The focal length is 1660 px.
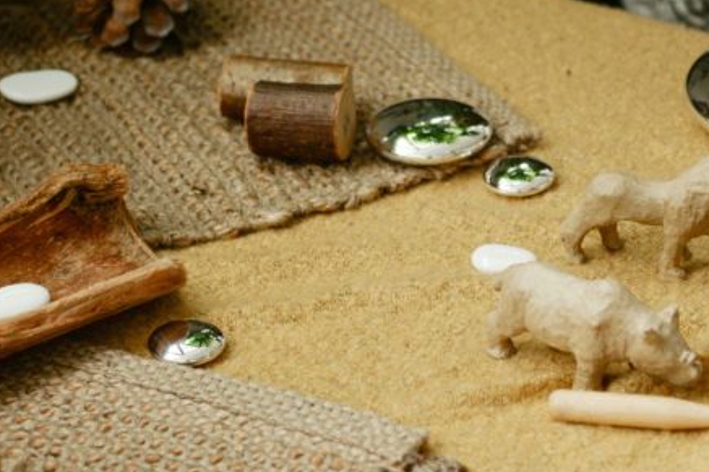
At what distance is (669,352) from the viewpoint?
1.03 m

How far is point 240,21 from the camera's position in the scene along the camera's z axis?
152 cm

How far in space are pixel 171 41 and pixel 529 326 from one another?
548 mm

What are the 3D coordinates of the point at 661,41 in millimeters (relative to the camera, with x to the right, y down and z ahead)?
(275, -175, 1469)

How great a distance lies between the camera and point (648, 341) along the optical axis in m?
1.03

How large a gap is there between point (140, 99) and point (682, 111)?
0.46 m

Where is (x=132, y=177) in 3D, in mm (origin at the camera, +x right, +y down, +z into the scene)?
(-176, -47, 1326)

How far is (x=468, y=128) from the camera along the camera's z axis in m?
1.33

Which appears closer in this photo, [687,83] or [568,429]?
[568,429]

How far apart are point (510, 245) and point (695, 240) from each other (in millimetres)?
136

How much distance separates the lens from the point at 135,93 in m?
1.43

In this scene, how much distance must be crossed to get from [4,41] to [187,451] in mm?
597

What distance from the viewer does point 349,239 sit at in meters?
1.25

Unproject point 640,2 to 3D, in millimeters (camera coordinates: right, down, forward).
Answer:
(315, -258, 1806)

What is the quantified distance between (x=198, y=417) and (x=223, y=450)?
35mm

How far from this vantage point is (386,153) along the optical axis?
4.32 feet

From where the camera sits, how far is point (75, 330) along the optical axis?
1.15 m

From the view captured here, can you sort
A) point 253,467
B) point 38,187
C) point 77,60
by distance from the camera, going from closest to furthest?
point 253,467, point 38,187, point 77,60

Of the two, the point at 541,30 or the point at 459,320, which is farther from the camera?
the point at 541,30

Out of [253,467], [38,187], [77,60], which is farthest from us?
[77,60]

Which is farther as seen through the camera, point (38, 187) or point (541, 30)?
point (541, 30)

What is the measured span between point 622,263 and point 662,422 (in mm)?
190

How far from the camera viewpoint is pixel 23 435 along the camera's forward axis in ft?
3.49
